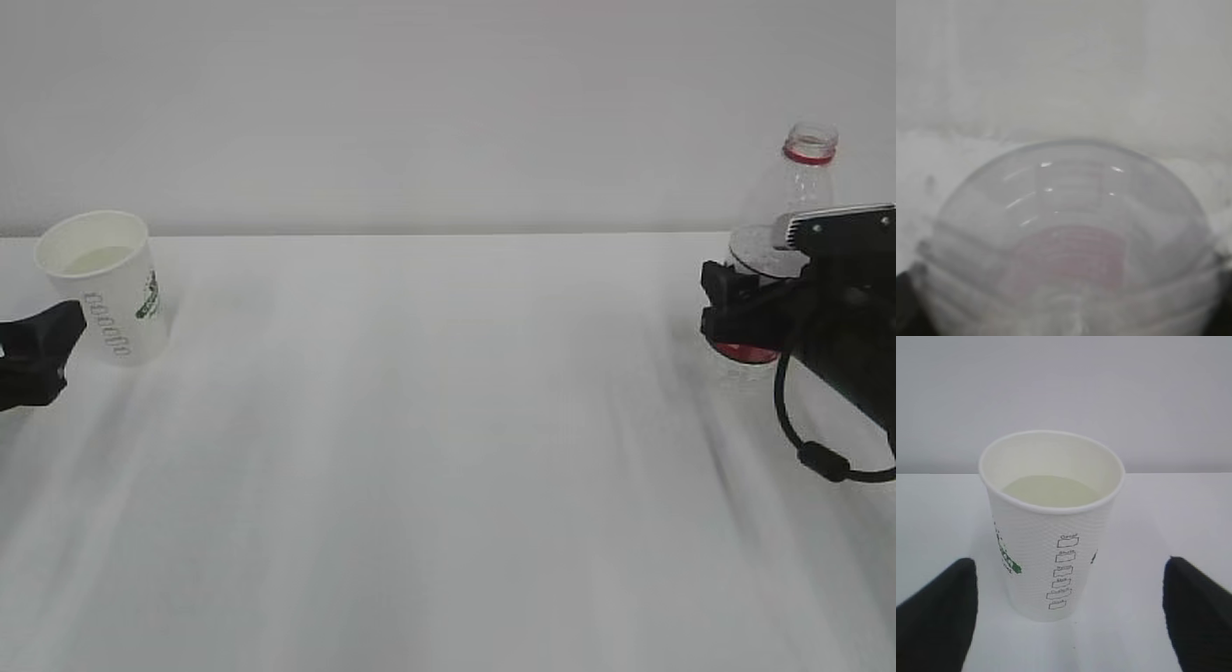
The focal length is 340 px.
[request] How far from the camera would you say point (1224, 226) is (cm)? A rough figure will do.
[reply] around 24 centimetres
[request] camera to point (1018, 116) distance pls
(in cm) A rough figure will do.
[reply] around 33 centimetres
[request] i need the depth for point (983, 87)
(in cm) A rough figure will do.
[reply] around 32 centimetres
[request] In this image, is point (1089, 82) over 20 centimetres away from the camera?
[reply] yep
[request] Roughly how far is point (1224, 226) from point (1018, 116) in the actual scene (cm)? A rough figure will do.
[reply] around 20 centimetres
